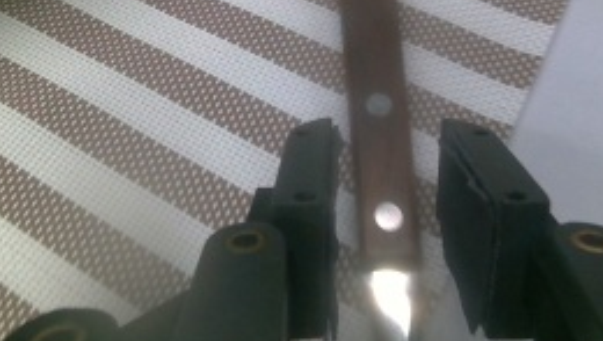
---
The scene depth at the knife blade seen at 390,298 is 11.0 cm.
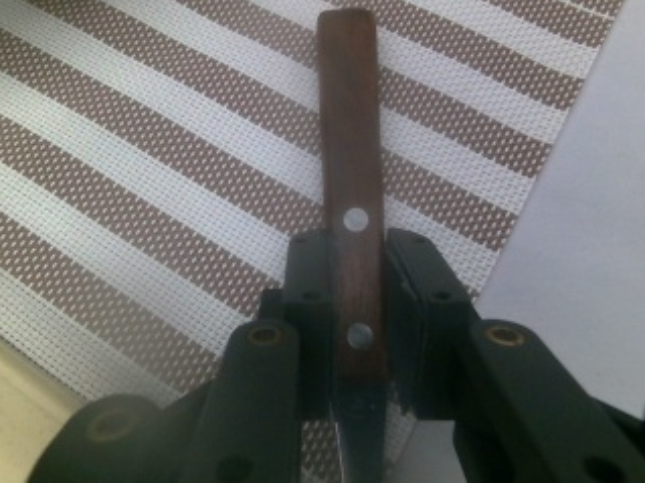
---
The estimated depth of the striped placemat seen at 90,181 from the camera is 11.8 cm.
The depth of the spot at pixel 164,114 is 12.2 cm.
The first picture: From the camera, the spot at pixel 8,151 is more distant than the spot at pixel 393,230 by 3.5 cm.
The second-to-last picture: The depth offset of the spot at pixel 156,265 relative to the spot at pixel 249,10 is -2.4 cm.
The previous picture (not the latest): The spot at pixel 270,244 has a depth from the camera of 6.5 cm.
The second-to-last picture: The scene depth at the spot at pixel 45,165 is 13.2 cm.
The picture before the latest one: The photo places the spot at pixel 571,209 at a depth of 11.2 cm.
